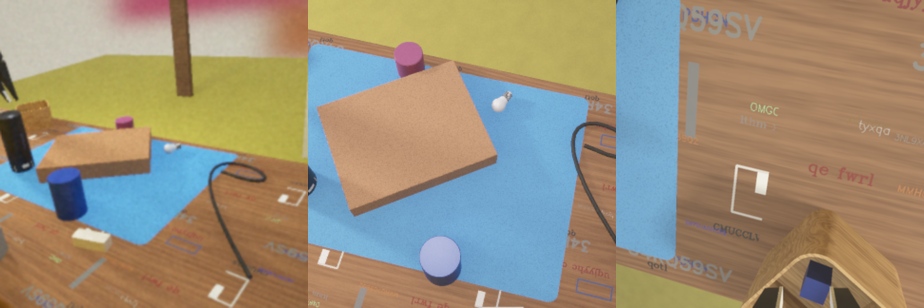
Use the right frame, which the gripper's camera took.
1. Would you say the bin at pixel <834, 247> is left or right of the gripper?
right
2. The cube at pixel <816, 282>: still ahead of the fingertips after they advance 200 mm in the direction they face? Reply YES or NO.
NO
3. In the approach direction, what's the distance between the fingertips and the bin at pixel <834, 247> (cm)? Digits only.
4.8
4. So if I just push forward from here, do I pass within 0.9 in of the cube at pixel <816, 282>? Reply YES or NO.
NO
